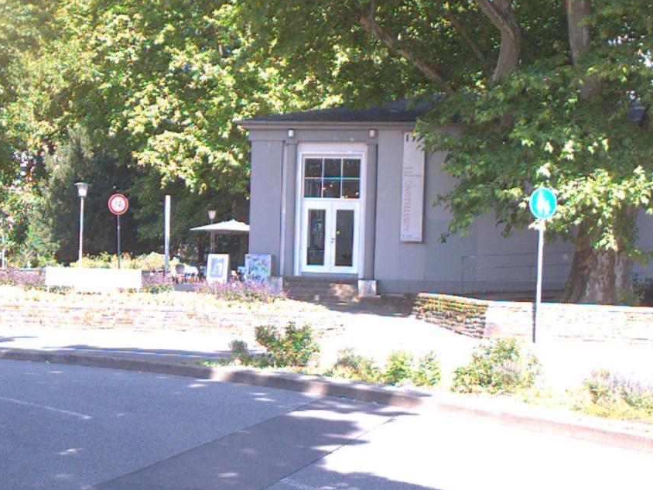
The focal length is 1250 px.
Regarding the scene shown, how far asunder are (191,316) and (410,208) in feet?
42.2

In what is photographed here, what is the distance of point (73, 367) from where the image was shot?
18.8m

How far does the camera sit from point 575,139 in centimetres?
2923

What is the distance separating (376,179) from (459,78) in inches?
147

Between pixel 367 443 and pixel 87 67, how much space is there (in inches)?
1736

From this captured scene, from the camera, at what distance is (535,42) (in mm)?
35015

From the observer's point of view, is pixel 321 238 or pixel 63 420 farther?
pixel 321 238

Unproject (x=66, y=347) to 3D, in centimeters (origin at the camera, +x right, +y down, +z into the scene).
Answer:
(-454, 170, 2154)

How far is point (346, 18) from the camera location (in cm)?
3874

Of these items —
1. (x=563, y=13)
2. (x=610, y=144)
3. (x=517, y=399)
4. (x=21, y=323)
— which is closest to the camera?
(x=517, y=399)

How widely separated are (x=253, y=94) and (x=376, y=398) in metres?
44.8

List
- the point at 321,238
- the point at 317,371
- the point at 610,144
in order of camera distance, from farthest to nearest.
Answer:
the point at 321,238, the point at 610,144, the point at 317,371

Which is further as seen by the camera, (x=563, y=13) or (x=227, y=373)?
(x=563, y=13)

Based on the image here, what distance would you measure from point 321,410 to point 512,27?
20.7m

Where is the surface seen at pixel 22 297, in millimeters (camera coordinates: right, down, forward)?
(-6891, 1139, 27958)

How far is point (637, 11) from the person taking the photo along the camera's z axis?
93.5 feet

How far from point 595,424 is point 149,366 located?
8.30 meters

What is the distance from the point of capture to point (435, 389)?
571 inches

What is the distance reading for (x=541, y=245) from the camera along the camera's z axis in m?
37.2

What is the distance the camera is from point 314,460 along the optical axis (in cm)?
1044

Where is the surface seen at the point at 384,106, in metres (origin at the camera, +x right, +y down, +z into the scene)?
(1.83, -4.24, 40.55)

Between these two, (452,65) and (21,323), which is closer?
(21,323)

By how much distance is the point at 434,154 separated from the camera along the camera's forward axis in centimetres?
3768
